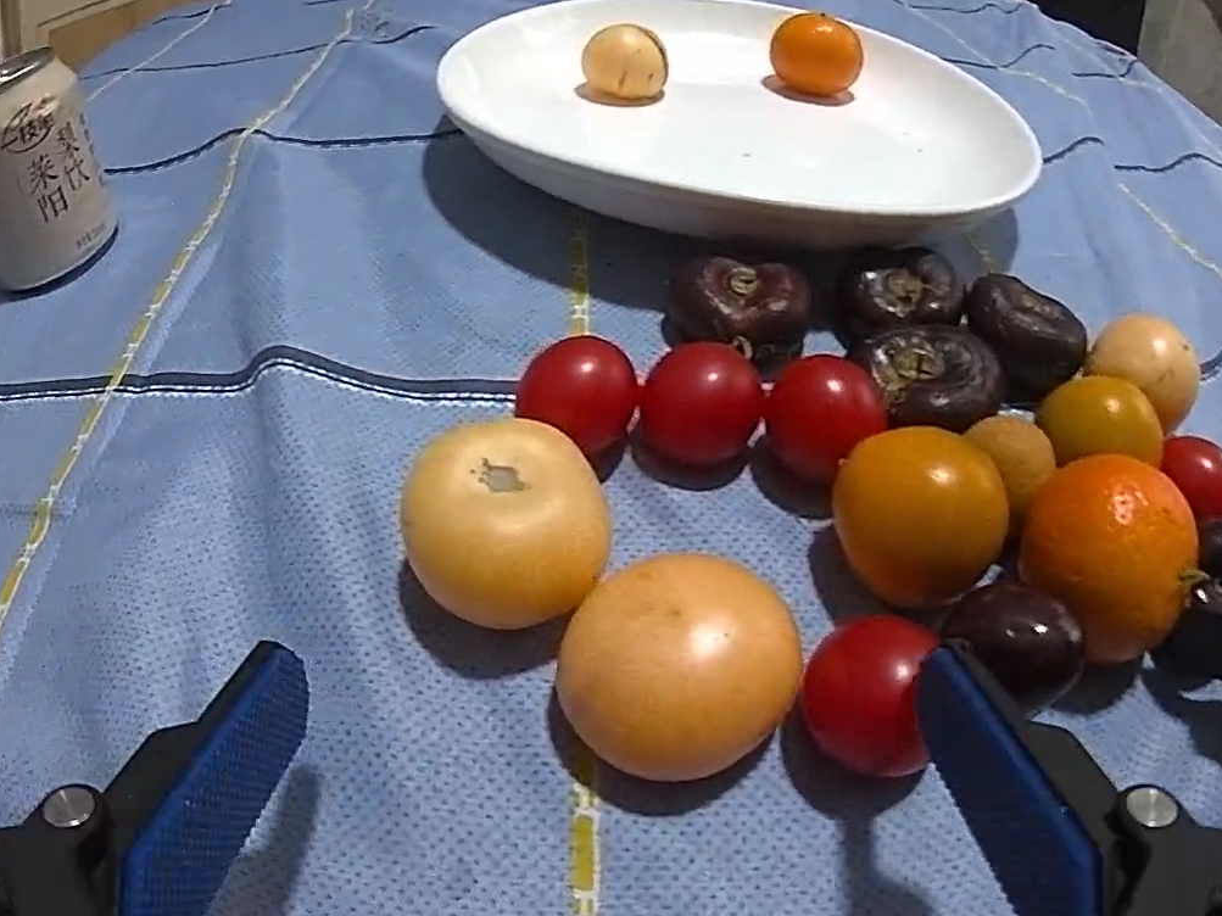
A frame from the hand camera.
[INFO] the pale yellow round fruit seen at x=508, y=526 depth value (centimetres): 13.6
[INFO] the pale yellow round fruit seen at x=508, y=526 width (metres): 0.040
